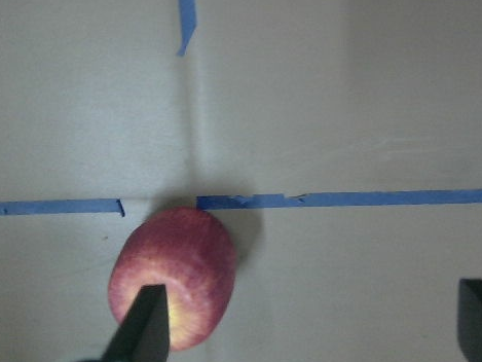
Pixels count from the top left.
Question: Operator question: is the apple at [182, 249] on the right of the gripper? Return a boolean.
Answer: false

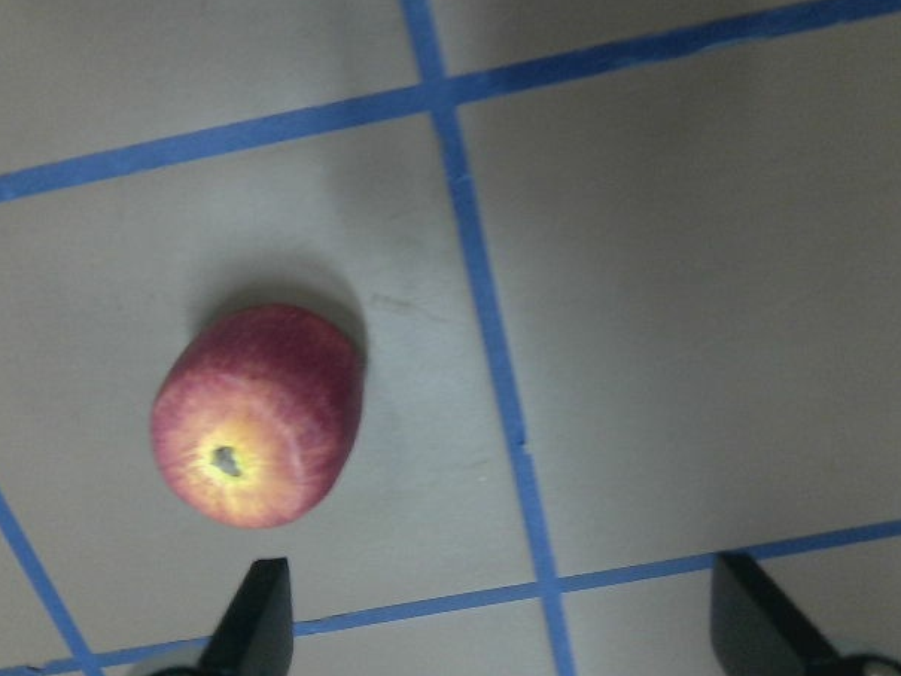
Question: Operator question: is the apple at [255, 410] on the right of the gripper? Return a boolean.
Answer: false

